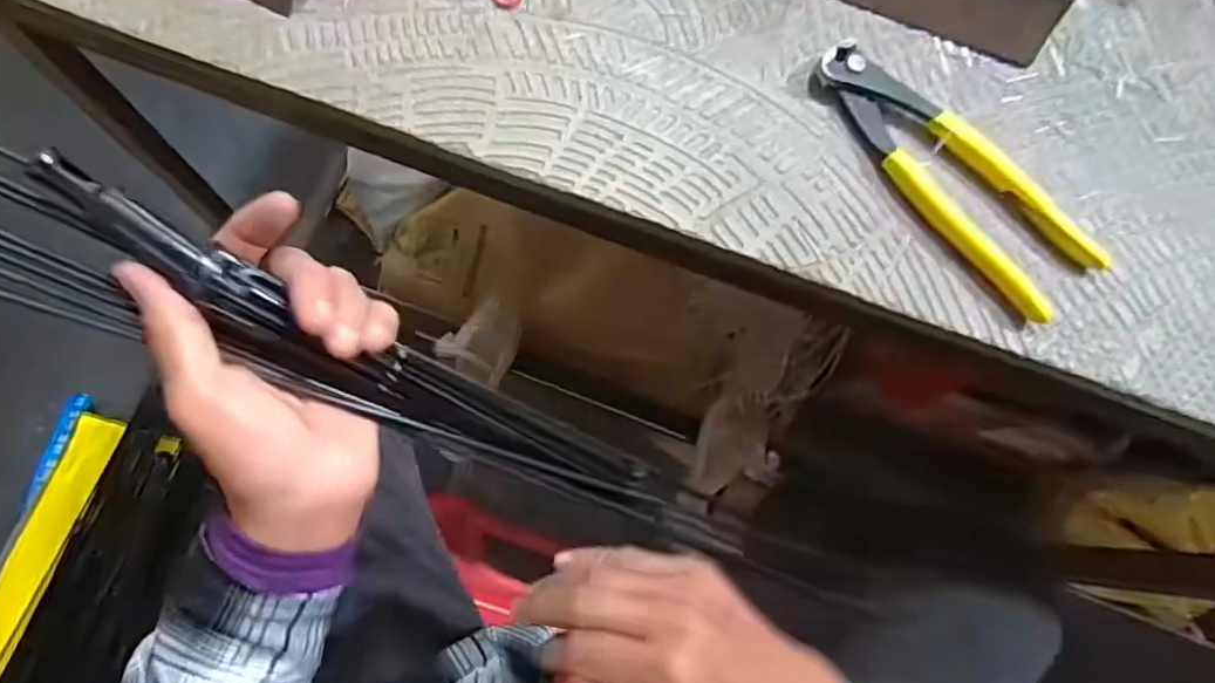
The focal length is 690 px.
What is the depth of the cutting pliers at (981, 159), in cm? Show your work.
Edges: (813, 72), (1053, 314)
Real span across the line of sight ≈ 17.0 cm
Span in pixels = √((1053 - 813)² + (314 - 72)²) = 341 px
Depth = focal length × real span / span in pixels = 690 × 17.0 / 341 = 34.4 cm
